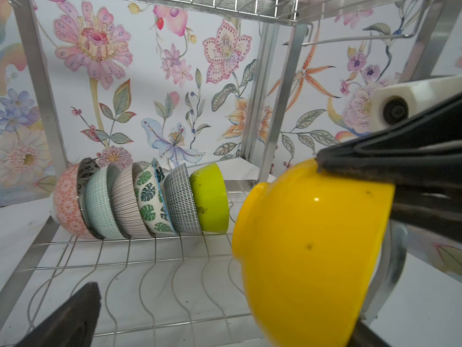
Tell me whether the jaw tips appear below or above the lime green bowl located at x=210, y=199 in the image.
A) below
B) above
A
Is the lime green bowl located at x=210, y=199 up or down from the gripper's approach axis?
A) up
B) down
B
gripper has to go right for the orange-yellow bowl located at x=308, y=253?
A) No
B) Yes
B
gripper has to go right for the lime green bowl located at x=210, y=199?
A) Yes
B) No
A
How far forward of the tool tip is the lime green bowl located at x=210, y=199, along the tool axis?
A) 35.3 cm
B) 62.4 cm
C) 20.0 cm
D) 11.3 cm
C
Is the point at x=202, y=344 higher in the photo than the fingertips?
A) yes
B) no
B
